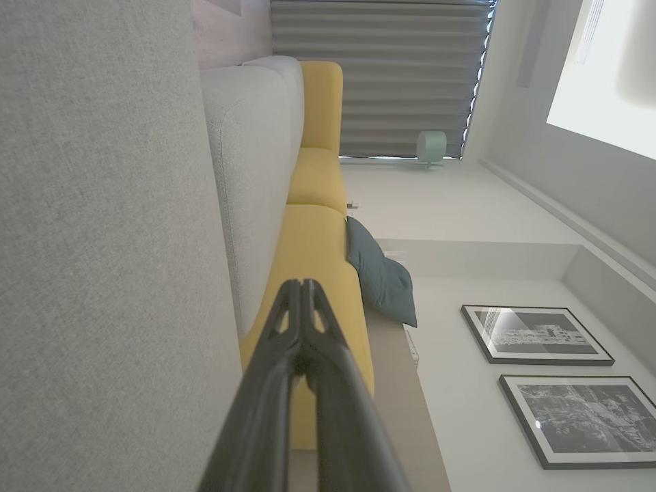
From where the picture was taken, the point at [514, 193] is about 3.0 m away.
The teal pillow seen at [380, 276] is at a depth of 1.4 m.
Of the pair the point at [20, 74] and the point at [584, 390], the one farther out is the point at [584, 390].
